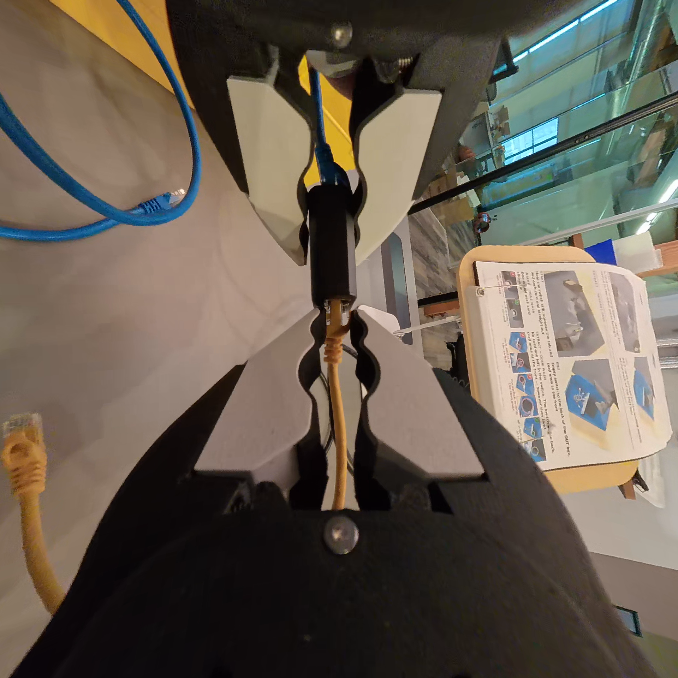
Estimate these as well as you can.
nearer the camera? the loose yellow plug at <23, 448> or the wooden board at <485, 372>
The loose yellow plug.
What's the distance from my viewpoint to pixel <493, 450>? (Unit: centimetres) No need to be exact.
7cm.
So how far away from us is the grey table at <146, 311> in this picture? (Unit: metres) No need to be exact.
0.21m.
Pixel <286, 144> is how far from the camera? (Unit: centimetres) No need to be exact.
11cm.
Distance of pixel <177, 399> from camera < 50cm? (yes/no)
Yes.
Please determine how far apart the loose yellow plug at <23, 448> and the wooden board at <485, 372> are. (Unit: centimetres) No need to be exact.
40cm.
